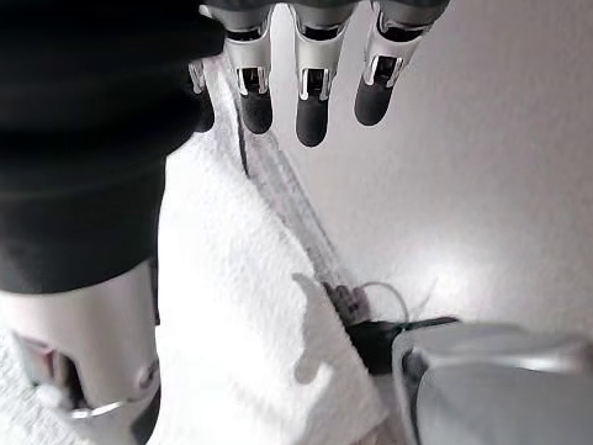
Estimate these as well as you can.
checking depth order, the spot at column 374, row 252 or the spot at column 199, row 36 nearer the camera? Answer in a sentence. Between the spot at column 199, row 36 and the spot at column 374, row 252, the nearer to the camera turns out to be the spot at column 199, row 36.
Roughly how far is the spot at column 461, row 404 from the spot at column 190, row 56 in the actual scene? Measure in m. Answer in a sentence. In the real scene, the spot at column 461, row 404 and the spot at column 190, row 56 are separated by 0.186 m, point to point.
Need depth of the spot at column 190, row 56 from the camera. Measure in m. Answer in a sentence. Measured from the camera, the spot at column 190, row 56 is 0.068 m away.
